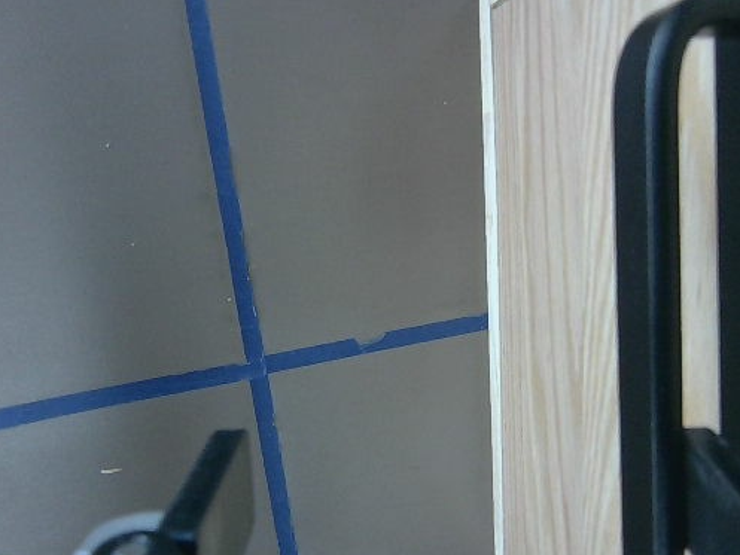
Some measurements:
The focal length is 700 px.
Operator: Check whether the distance from the camera to the surface at x=535, y=228 is below 20 cm.
1. Yes 2. No
Robot: 2.
Operator: Estimate the camera's range to the surface at x=268, y=101.
1. 60.6 cm 2. 35.2 cm 3. 20.4 cm 4. 104.4 cm
Robot: 2.
Operator: If I'm looking through this camera, how far away is the surface at x=591, y=103?
1. 46.2 cm 2. 26.0 cm
Robot: 2.
Operator: Could you work out the distance between the surface at x=535, y=228 and the surface at x=124, y=472?
1. 23.9 cm 2. 50.7 cm
Robot: 1.
Operator: Tell me the distance from the camera to the surface at x=572, y=414.
1. 19.5 cm 2. 29.5 cm 3. 8.5 cm 4. 12.9 cm
Robot: 2.
Operator: what's the real distance the surface at x=364, y=487 to the surface at x=268, y=101
1. 11.4 cm 2. 39.7 cm 3. 21.3 cm
Robot: 3.
Operator: Can you tell how far the surface at x=364, y=487 is from the camera?
1. 38.8 cm 2. 22.9 cm
Robot: 1.
